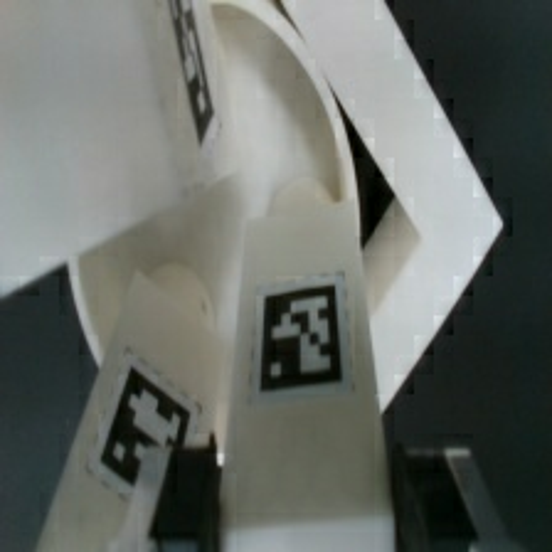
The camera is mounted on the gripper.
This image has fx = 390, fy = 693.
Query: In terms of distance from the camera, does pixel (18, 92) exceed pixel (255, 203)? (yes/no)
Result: no
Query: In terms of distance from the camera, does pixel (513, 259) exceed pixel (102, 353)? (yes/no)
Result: yes
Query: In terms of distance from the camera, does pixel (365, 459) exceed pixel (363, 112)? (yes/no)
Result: no
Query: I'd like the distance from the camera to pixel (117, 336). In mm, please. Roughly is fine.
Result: around 126 mm
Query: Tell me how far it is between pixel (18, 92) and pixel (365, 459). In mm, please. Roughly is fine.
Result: around 68 mm
